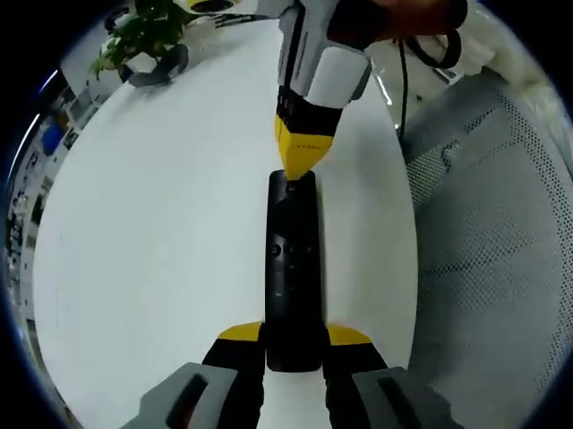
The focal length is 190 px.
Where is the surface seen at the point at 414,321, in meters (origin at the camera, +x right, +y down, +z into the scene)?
(0.097, 0.074, 0.118)

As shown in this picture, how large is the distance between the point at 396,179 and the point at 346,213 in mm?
66

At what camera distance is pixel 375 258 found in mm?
136

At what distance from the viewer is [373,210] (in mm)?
149

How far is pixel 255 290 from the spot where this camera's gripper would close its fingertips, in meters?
0.028

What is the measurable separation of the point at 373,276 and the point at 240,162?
0.155 m

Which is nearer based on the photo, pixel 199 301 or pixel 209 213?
pixel 199 301

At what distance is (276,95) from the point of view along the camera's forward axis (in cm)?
20.8

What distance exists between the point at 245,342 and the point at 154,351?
0.126m

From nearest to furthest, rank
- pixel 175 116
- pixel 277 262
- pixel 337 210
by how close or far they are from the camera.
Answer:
1. pixel 277 262
2. pixel 337 210
3. pixel 175 116

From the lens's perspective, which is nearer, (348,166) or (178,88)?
(348,166)

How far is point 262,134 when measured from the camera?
0.180m

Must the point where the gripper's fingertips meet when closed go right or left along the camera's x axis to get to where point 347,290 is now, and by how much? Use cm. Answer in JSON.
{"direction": "right", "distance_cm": 4.1}

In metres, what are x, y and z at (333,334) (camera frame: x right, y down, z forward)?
(0.020, 0.055, 0.087)

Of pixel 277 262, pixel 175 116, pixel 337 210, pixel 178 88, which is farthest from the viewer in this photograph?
pixel 178 88

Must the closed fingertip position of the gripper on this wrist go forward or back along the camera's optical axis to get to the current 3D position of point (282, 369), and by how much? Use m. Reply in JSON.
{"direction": "back", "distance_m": 0.028}

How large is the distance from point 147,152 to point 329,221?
0.836ft

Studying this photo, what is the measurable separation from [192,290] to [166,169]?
140 millimetres

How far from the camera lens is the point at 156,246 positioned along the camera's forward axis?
14.3 centimetres

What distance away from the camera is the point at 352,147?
172 millimetres

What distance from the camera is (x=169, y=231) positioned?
147 millimetres

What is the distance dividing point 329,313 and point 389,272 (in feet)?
0.184

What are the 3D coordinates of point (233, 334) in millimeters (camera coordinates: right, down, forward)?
(-32, 53, 82)

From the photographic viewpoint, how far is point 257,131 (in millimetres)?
182

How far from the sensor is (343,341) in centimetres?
7.8

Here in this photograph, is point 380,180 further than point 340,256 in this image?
Yes

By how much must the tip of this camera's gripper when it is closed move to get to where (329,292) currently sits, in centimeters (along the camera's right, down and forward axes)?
(2.7, -0.5, 0.6)
